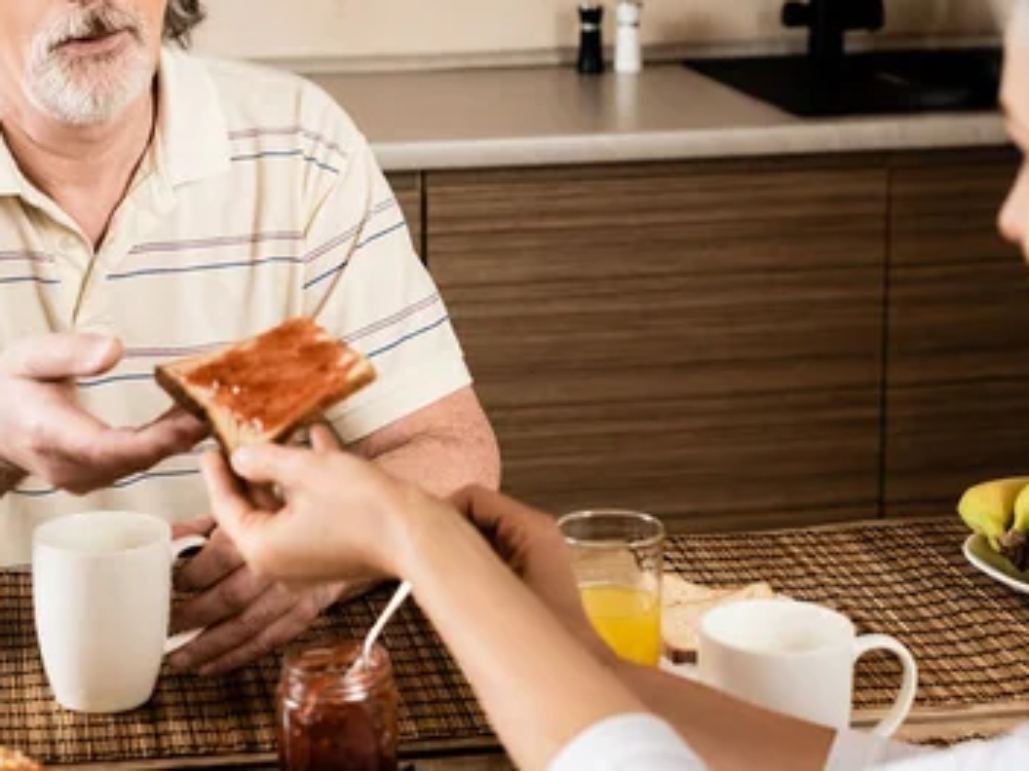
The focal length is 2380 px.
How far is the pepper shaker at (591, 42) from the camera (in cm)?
367.8
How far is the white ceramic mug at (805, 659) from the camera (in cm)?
151.0
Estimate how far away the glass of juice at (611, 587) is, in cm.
157.7
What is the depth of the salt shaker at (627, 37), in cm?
366.6
